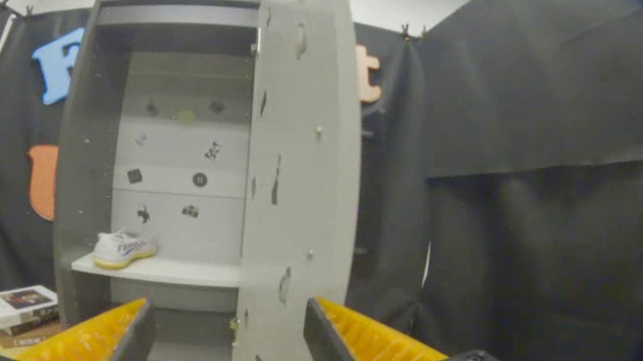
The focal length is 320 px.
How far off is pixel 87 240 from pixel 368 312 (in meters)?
1.064

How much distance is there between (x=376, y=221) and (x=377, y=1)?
1171 mm

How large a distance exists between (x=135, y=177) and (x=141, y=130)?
0.137m

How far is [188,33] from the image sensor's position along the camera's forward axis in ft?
1.849

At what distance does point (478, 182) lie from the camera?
1.016 meters

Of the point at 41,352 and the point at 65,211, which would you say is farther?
the point at 65,211

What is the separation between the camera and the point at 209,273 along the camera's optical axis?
539 mm

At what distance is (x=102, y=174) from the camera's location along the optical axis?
0.574 metres

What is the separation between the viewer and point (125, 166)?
0.656 m

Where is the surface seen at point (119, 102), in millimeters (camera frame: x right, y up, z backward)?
(-475, 224, -626)

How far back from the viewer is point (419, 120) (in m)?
1.220

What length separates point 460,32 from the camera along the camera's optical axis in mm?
986

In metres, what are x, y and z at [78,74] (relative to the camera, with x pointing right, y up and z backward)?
(-0.412, 0.225, -0.403)

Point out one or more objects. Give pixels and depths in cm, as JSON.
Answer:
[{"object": "shelf", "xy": [167, 271], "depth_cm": 49.4}]

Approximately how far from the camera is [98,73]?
1.573ft

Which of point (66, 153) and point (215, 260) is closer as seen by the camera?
point (66, 153)

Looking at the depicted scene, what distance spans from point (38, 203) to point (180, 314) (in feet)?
2.164

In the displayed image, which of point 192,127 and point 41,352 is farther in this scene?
point 192,127
